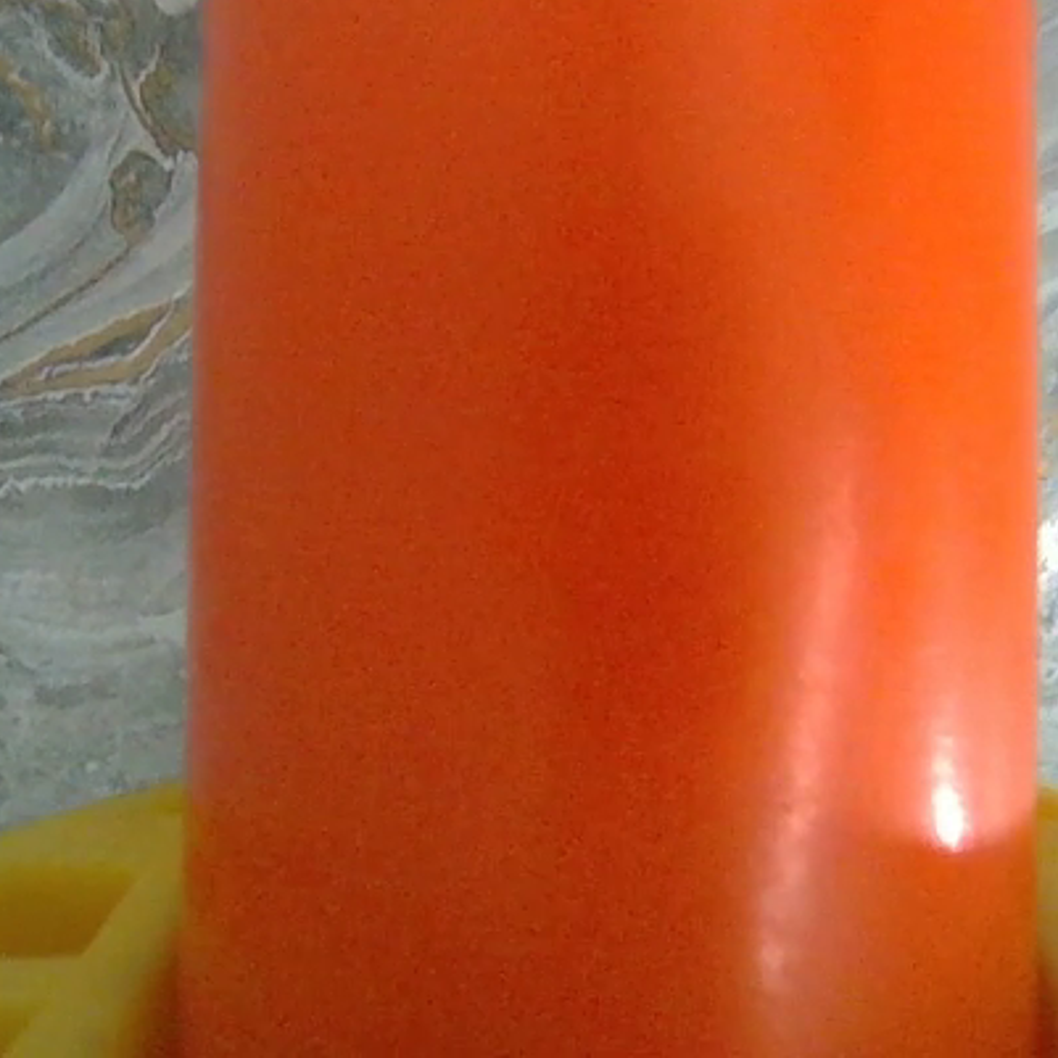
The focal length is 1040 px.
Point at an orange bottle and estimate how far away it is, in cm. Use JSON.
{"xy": [613, 452], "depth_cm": 5.3}
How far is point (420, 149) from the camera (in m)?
0.055
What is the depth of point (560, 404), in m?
0.053
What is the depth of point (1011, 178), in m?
0.064
